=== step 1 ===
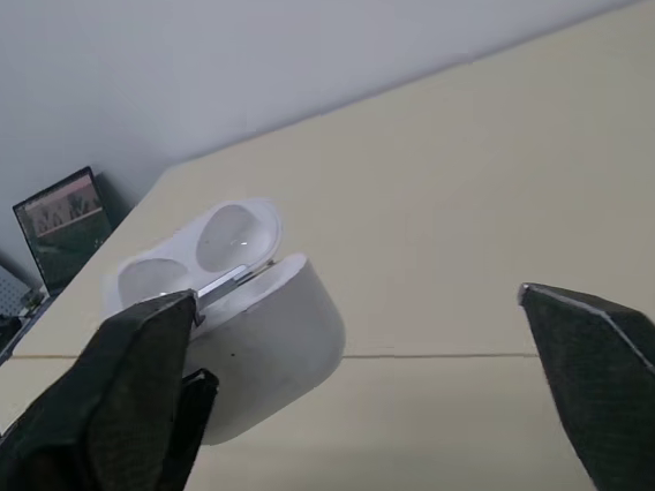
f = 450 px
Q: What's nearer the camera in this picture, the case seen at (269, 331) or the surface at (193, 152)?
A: The case seen at (269, 331) sits closer.
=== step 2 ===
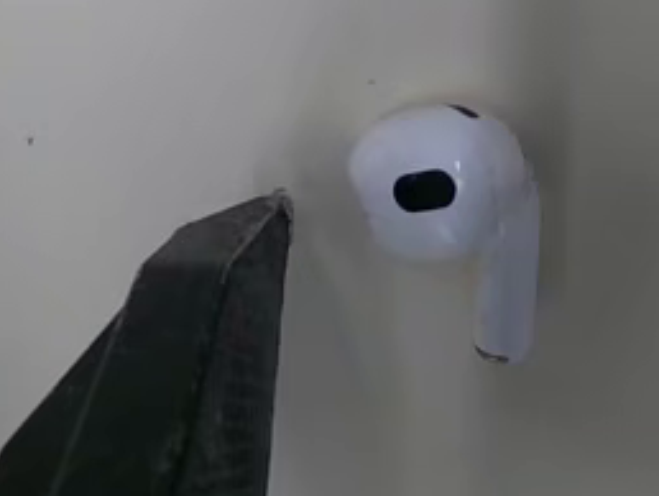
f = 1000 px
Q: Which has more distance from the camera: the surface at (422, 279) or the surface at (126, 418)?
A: Looks like the surface at (422, 279).
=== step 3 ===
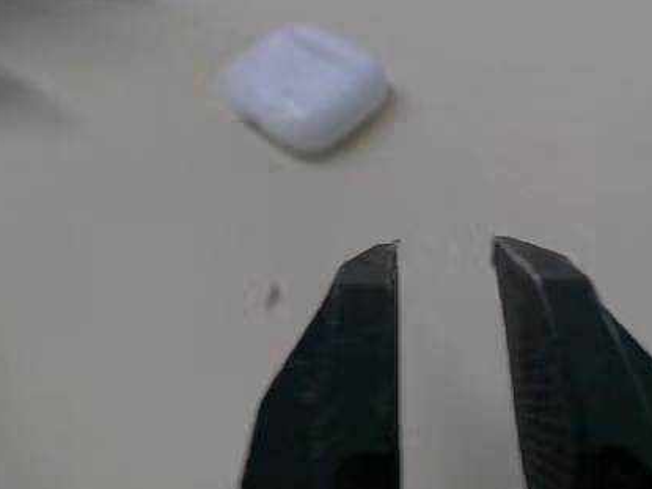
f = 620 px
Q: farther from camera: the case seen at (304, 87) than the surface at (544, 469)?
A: Yes
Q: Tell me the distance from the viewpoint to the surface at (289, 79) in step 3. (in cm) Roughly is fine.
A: I'd say 21 cm.
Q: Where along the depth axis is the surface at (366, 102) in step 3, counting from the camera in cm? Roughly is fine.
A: It's 21 cm away.
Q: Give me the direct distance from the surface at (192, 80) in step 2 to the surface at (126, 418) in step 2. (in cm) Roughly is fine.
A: My estimate is 4 cm.
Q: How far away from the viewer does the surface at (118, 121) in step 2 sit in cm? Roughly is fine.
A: Somewhere near 10 cm.
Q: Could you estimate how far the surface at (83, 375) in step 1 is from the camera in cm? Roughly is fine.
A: It's about 6 cm away.
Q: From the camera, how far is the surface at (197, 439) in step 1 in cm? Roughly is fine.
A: The depth is 9 cm.
